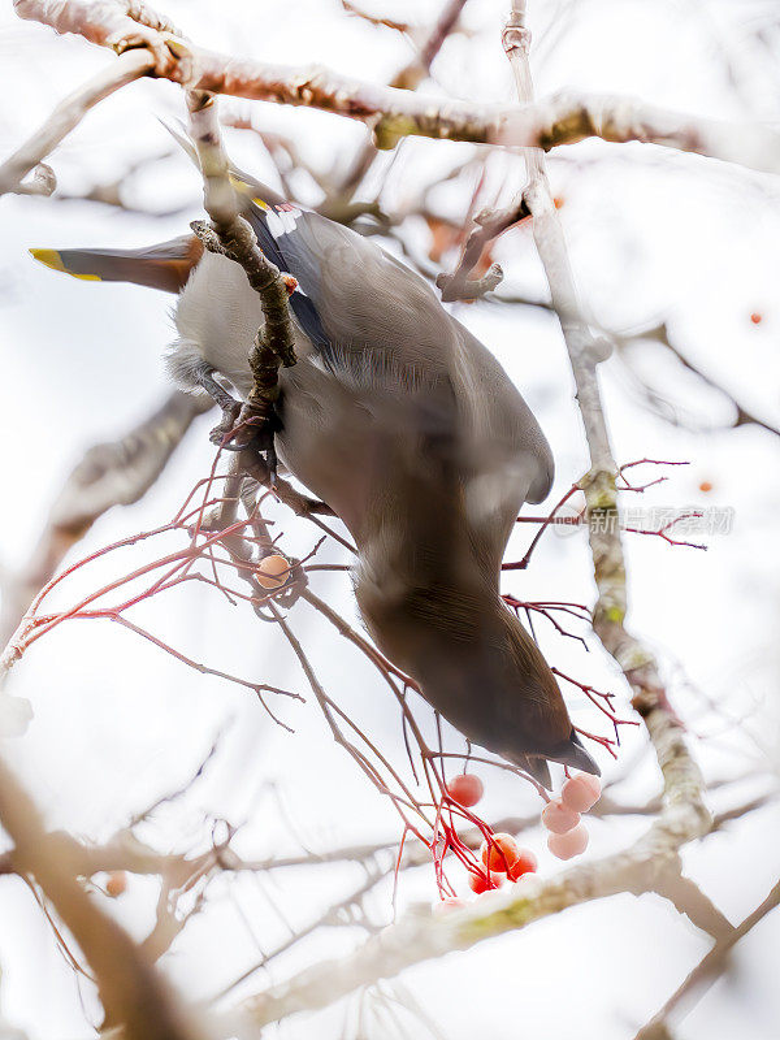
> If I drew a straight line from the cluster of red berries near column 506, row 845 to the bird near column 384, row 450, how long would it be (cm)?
approx. 9.2 cm
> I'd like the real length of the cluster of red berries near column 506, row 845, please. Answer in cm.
approx. 4.3 cm
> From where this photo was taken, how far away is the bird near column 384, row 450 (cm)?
approx. 33.0 cm
